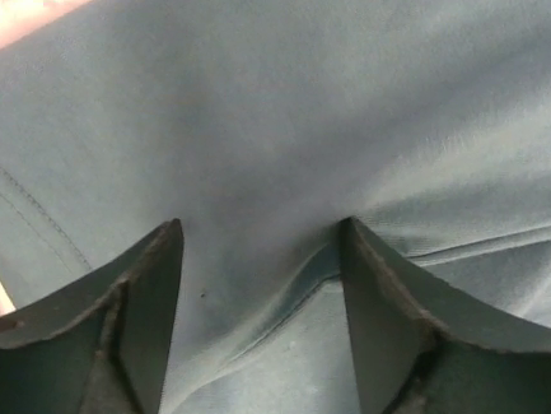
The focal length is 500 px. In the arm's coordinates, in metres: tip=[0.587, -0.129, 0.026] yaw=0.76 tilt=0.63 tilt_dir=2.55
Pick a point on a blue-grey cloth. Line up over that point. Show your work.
Blue-grey cloth: pixel (416, 50)
Going straight down, the gripper lands at: (260, 225)
Error right in the picture ≈ 0.043 m
Error up in the picture ≈ 0.052 m
Picture right, in the arm's axes = (cos(yaw), sin(yaw)) = (cos(0.76), sin(0.76)) = (0.725, 0.689)
Picture up, in the arm's axes = (-sin(yaw), cos(yaw)) = (-0.689, 0.725)
Move = error right × picture right + error up × picture up = 0.043 × (0.725, 0.689) + 0.052 × (-0.689, 0.725) = (-0.005, 0.067) m
Target = tip + move = (0.587, -0.129) + (-0.005, 0.067) = (0.582, -0.062) m
Length of the move = √((-0.005)² + 0.067²) = 0.067 m
Lined up before moving (within 0.02 m)? 0.067 ≥ 0.02, so no
